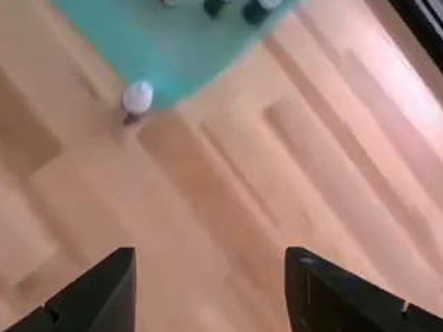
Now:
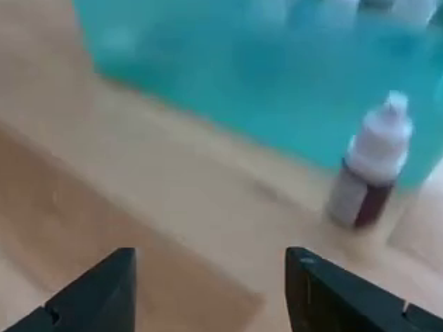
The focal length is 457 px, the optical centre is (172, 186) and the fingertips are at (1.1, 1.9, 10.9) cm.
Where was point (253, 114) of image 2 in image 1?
[97, 29]
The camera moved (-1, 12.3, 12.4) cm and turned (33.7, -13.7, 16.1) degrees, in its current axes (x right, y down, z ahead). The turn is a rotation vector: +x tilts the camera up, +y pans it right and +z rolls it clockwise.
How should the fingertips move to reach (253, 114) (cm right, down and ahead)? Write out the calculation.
Match in image 1: (97, 29)
Lens distortion: small
With the camera's turn undone = (97, 29) rotated by (-33.7, 13.7, -16.1) degrees = (208, 315)
Parallax in y = 315 - 114 = 201 px
Pixels from centre = 315 - 186 = 129 px
Depth = (focal length * move down - pixels from centre * move ahead) / parallax = (457 * 12.3 - 129 * 12.4) / 201 = (5621.1 - 1599.6) / 201 = 4021.5 / 201 = 20.0 cm
Right of the camera = (x - centre x) * depth / focal length = (253 - 172) * 20.0 / 457 = 3.5 cm
Down from the camera = (y - centre y) * depth / focal length = (114 - 186) * 20.0 / 457 = -3.2 cm
From the fingertips = (right, down, depth) - fingertips = (3.5, -3.2, 20.0) - (1.1, 1.9, 10.9) = (2.4, -5.1, 9.1) cm
Between the fingers? no
